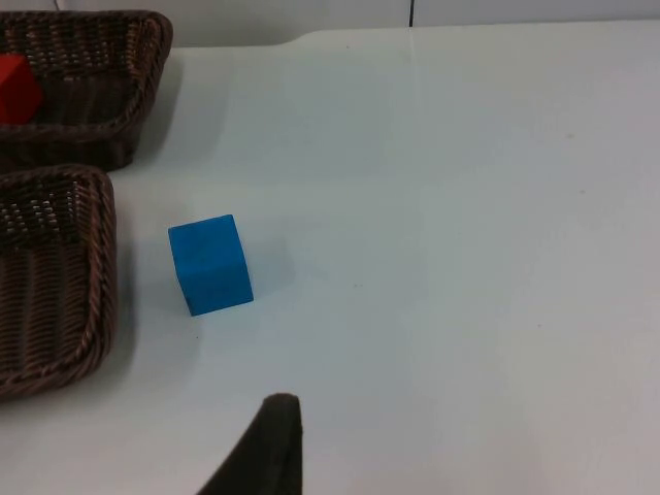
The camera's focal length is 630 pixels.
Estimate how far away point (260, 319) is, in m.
0.469
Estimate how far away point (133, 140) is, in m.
0.559
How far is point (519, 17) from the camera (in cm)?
72.4
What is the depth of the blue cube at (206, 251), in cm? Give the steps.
Physical size ~ 6.7 cm
Opposite edges: (199, 221), (221, 308)
Apparent size = sqrt((221 - 199)**2 + (308 - 221)**2) = 90 px
Depth = focal length * physical size / apparent size = 630 * 6.7 / 90 = 46.9 cm
